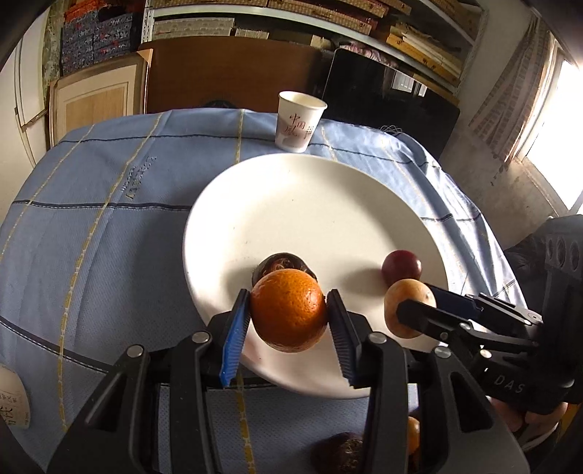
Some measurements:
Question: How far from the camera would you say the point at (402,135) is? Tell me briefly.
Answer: I'd say 529 millimetres.

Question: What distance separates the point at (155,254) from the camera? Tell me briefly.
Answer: Somewhere near 176 millimetres.

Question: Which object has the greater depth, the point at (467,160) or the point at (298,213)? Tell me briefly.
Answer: the point at (467,160)

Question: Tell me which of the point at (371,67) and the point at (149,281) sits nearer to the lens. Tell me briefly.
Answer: Looks like the point at (149,281).

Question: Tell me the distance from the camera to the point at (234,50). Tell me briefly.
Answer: 740 millimetres from the camera.

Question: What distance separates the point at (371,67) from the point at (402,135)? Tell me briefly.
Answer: About 629 millimetres, straight-line.

